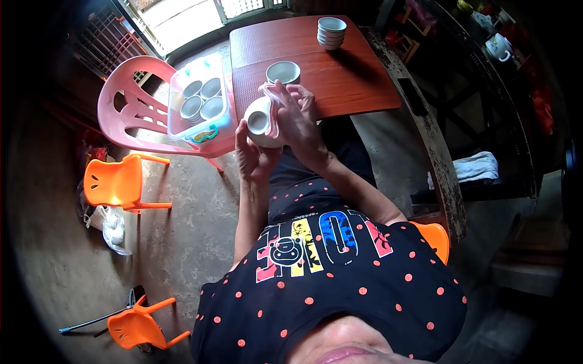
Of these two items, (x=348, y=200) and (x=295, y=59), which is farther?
(x=295, y=59)

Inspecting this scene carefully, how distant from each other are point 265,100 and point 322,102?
32.9 centimetres

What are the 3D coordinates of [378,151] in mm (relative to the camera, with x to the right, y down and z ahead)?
(563, -189, 1111)

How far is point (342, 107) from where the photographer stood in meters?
0.56

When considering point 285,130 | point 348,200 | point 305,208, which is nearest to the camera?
point 285,130

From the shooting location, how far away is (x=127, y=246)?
998mm

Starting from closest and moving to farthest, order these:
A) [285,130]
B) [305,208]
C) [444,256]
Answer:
[285,130]
[305,208]
[444,256]

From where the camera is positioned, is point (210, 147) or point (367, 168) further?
point (210, 147)

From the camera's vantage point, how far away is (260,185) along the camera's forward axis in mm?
352

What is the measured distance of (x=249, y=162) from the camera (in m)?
0.33

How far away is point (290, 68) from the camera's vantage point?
1.584 ft

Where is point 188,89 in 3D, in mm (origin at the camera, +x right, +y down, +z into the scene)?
(-432, -380, 623)

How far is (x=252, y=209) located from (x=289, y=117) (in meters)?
0.19

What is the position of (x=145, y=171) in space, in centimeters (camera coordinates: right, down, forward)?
(-114.8, -7.7, 113.5)

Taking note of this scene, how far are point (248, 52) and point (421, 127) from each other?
0.74 meters

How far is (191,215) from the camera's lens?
107.2 centimetres

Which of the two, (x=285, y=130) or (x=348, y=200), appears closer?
(x=285, y=130)

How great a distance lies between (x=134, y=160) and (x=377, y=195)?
1.21 m

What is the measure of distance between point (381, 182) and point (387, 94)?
2.152 ft

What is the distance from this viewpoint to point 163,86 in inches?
47.76

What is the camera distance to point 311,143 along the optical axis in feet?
0.95

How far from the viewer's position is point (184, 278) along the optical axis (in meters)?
1.00

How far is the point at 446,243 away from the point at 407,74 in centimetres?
72.6
